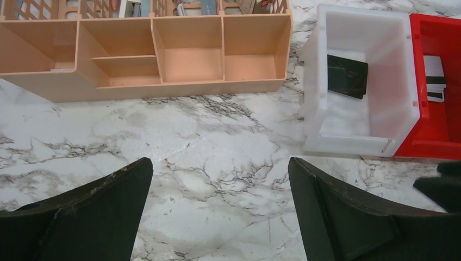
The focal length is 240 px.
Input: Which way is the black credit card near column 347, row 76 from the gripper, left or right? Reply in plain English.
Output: My answer: right.
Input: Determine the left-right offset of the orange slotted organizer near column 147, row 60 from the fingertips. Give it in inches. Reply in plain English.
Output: Around 3.8 inches to the left.
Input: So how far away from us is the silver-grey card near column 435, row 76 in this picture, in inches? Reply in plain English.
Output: It's about 14.2 inches away.
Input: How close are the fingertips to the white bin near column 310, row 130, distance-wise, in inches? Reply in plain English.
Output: It measures 6.9 inches.
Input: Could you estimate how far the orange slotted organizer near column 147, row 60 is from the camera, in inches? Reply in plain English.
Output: 11.4 inches.
